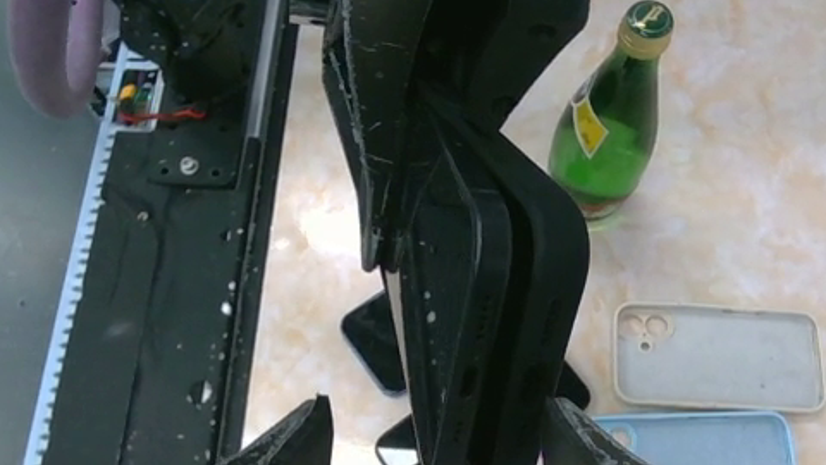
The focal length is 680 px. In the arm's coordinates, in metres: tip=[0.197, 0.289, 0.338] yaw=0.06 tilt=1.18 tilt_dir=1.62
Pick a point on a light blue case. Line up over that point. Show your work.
Light blue case: pixel (735, 457)
Spot straight below the gripper: (437, 417)
Gap right in the picture ≈ 0.211 m
Gap up in the picture ≈ 0.030 m, ignoring height (the point only appears below the landing spot because of the viewpoint)
Picture right, in the arm's axes = (cos(yaw), sin(yaw)) = (cos(0.06), sin(0.06)) = (0.998, 0.060)
Picture up, in the arm's axes = (-sin(yaw), cos(yaw)) = (-0.060, 0.998)
Move = gap right × picture right + gap up × picture up = 0.211 × (0.998, 0.060) + 0.030 × (-0.060, 0.998) = (0.209, 0.043) m
New position = tip + move = (0.197, 0.289) + (0.209, 0.043) = (0.406, 0.332) m
Distance to move = √(0.209² + 0.043²) = 0.213 m
Already lined up (within 0.02 m)? 0.213 ≥ 0.02, so no
